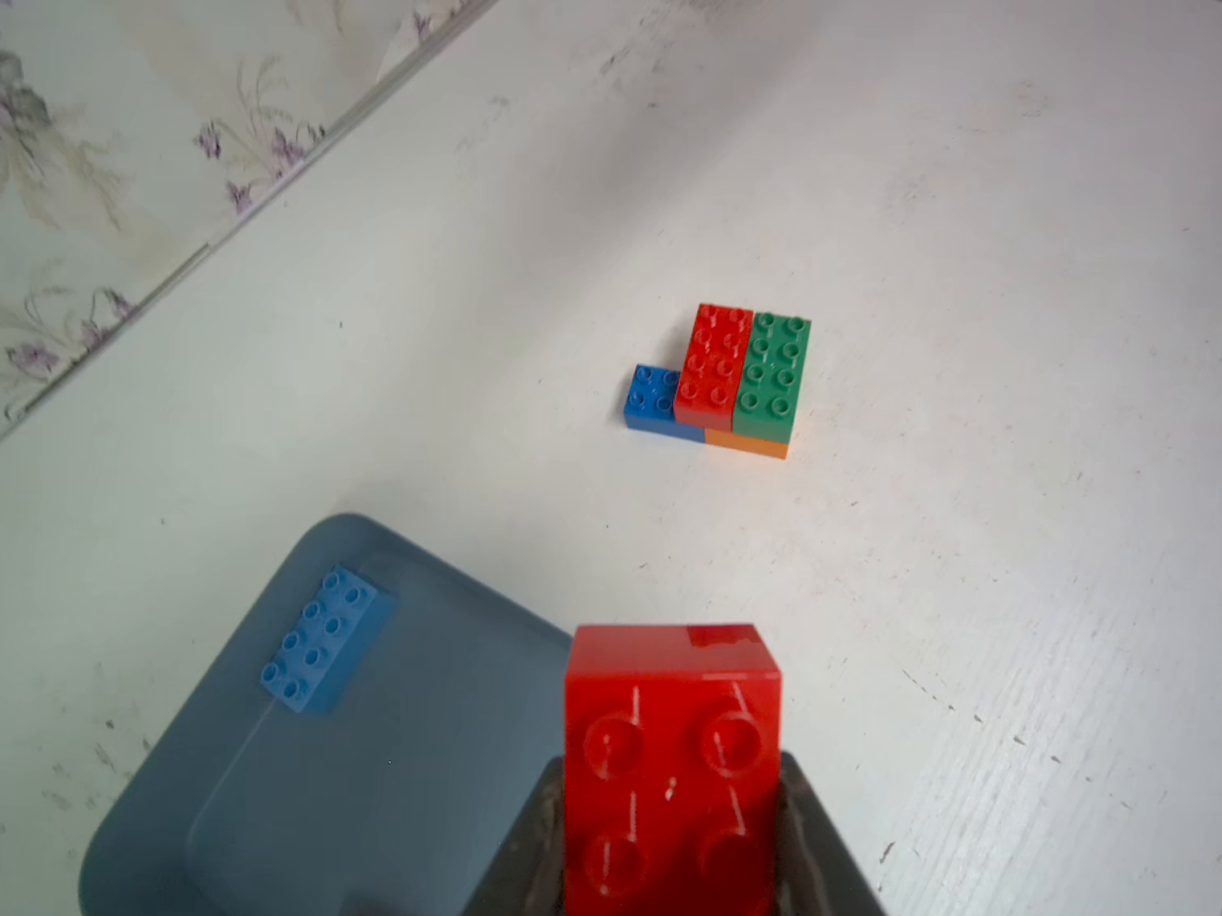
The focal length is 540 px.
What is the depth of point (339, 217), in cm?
42.4
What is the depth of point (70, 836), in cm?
27.9
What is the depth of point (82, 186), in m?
0.386
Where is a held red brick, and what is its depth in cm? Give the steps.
Location: (669, 734)
Opposite edges: (564, 793), (779, 793)
Span in the image = 779 − 564 = 215 px
Real span ≈ 3.2 cm
Depth = focal length × real span ÷ span in the image = 540 × 3.2 ÷ 215 = 8.0 cm
